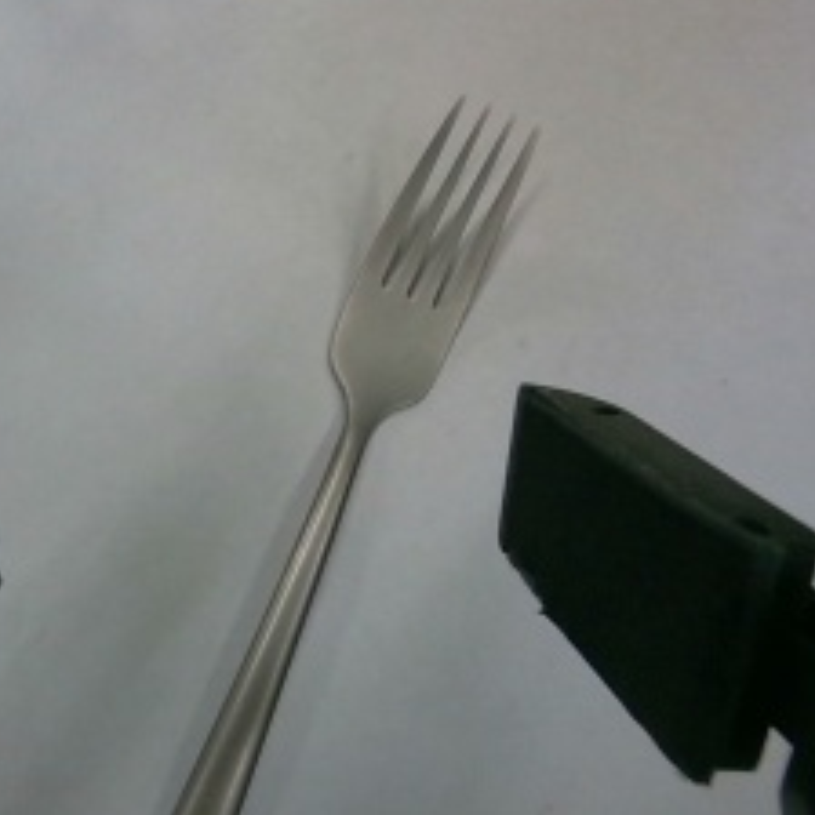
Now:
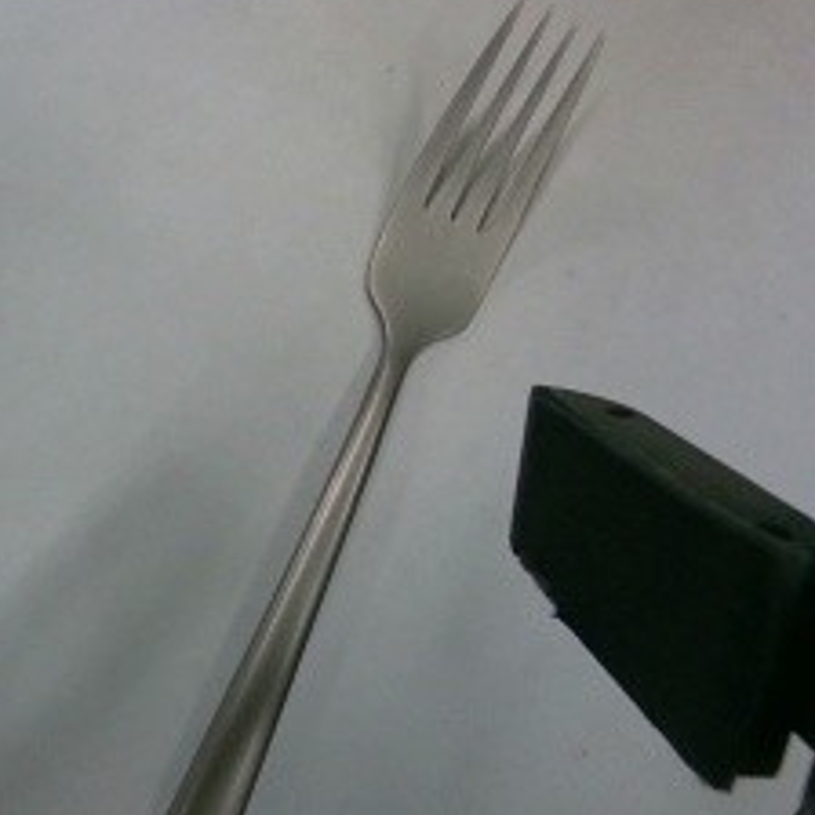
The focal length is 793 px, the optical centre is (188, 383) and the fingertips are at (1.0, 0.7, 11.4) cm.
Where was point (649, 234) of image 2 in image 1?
[594, 307]
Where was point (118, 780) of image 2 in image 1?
out of view
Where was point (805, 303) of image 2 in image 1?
[745, 368]
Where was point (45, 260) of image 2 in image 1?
[28, 340]
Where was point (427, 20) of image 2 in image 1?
[381, 110]
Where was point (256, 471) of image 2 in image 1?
[228, 539]
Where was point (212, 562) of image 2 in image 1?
[188, 625]
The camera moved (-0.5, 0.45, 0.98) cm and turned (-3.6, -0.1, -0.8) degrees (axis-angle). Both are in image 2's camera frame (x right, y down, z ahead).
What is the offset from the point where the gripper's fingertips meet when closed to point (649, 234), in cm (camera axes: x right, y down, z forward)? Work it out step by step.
In image 1: (594, 307)
Lens distortion: small
Without the rotation = (594, 307) rotated by (3.6, 0.1, 0.8) degrees = (600, 262)
Disparity in x = 600 - 649 = -49 px
Pixels from centre = 600 - 188 = 412 px
Depth = (focal length * move right - pixels from centre * move ahead) / disparity = (793 * (-0.5) - 412 * 0.98) / (-49) = (-396.5 - 403.76) / (-49) = -800.26 / (-49) = 16.3 cm
Right of the camera = (x - centre x) * depth / focal length = (649 - 188) * 16.3 / 793 = 9.5 cm
Down from the camera = (y - centre y) * depth / focal length = (234 - 383) * 16.3 / 793 = -3.1 cm
Offset = (right, down, depth) - fingertips = (9.5, -3.1, 16.3) - (1.0, 0.7, 11.4) = (8.5, -3.8, 4.9) cm
Is that point where the fingertips would close? no
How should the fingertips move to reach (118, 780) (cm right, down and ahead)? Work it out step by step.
In image 1: out of view, so can't triangulate
Depth: about 13.5 cm
Right of the camera = (x - centre x) * depth / focal length = (118 - 188) * 13.5 / 793 = -1.2 cm
Down from the camera = (y - centre y) * depth / focal length = (780 - 383) * 13.5 / 793 = 6.8 cm
Offset = (right, down, depth) - fingertips = (-1.2, 6.8, 13.5) - (1.0, 0.7, 11.4) = (-2.2, 6.1, 2.1) cm
Is that point where the fingertips would close? no
